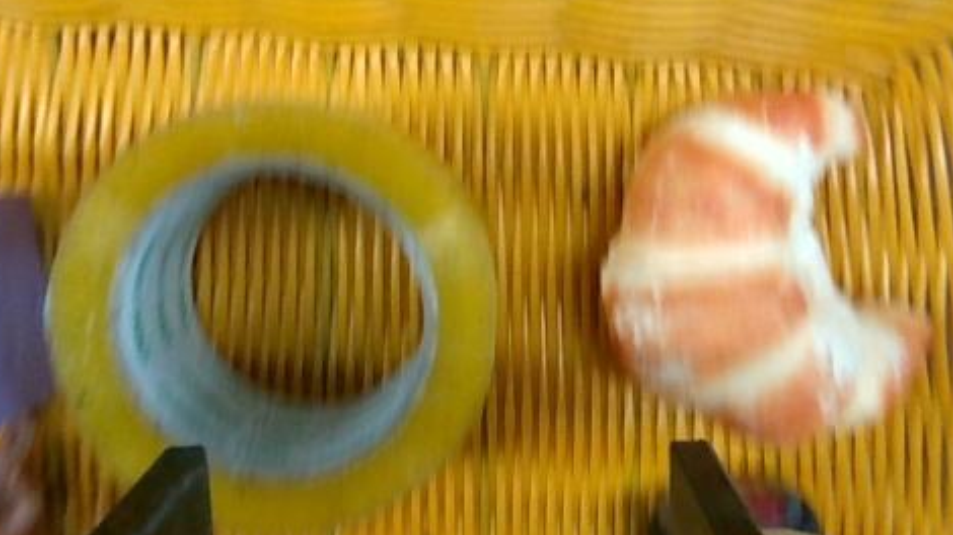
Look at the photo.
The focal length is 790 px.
[request] Sweeping a vertical line from the image's left edge toward its right, would it reach the croissant before the tape?
Options: yes | no
[reply] no
[request] After a horizontal flip of the picture, which one should I tell a viewer is the leftmost, the tape or the croissant?
Options: the tape | the croissant
[reply] the croissant
[request] Sweeping your gaze up the frame from its lower edge, which would you notice first, the tape or the croissant?
Options: the croissant | the tape
[reply] the tape
[request] A scanner reads this picture one horizontal line at a time, beginning with the bottom line. Which of the croissant or the tape does it reach first?
Options: the tape | the croissant
[reply] the tape
